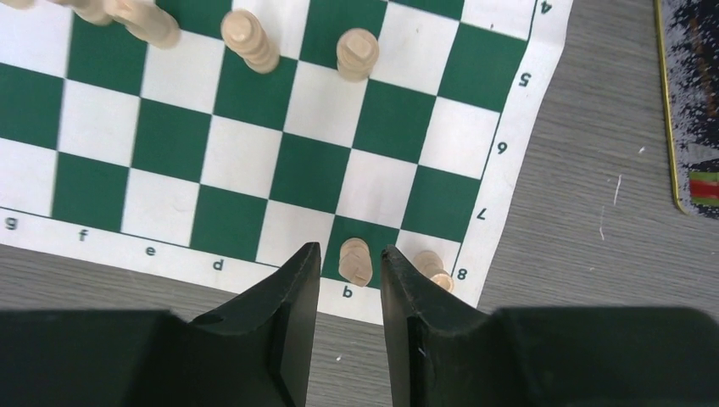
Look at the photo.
> What distance separates the spot at column 501, row 80 from the camera? Round it. Write numbers in words.
nineteen centimetres
> is the spot at column 629, row 189 closer than 9 centimetres to the camera
Return a boolean.
false
> Say the depth of the spot at column 179, row 191. Round it. Write numbers in words.
twenty centimetres
> I'd like to know the distance between the spot at column 376, row 148 and the spot at column 629, row 189. Round it. Write numbers in words.
fifteen centimetres
